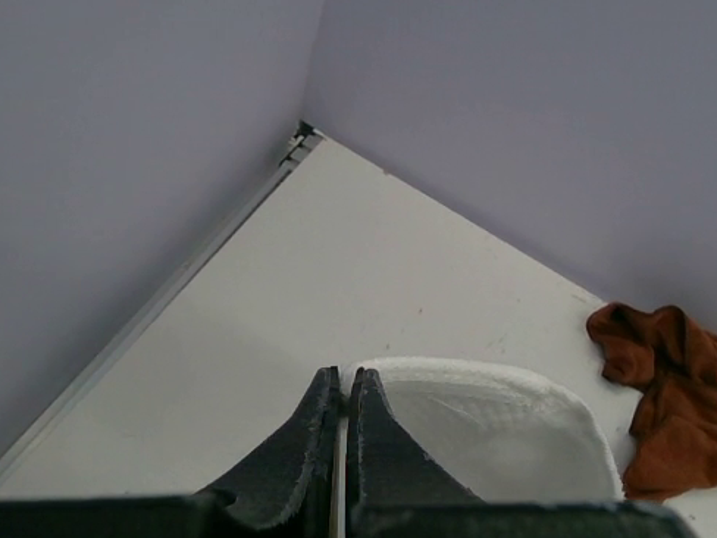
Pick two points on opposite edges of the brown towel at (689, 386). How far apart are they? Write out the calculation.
Physical span ~ 19.4 cm
Edges: (671, 306), (713, 485)
Span in pixels = sqrt((713 - 671)**2 + (485 - 306)**2) = 184 px
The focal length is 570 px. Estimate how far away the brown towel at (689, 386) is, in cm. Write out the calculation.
Distance = focal length * physical span / span in pixels = 570 * 19.4 / 184 = 60.1 cm
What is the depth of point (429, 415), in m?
0.188
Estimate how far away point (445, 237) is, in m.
0.700
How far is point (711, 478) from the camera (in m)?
0.596
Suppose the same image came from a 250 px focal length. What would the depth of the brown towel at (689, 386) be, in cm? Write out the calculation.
Distance = focal length * physical span / span in pixels = 250 * 19.4 / 184 = 26.4 cm
